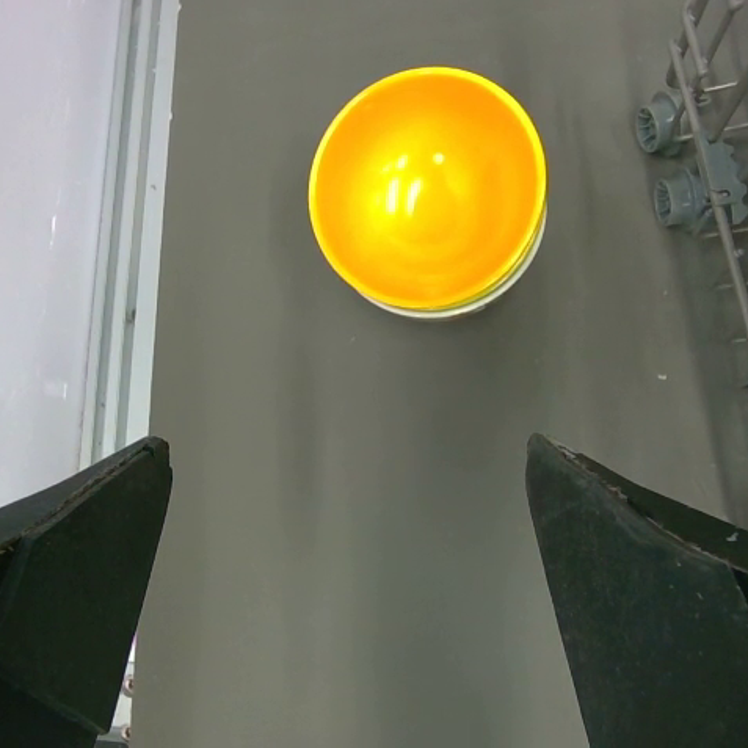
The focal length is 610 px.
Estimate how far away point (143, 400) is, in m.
0.417
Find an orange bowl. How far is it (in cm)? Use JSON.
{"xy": [428, 168], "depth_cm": 31.1}
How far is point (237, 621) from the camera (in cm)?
36.9
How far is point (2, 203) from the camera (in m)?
0.409
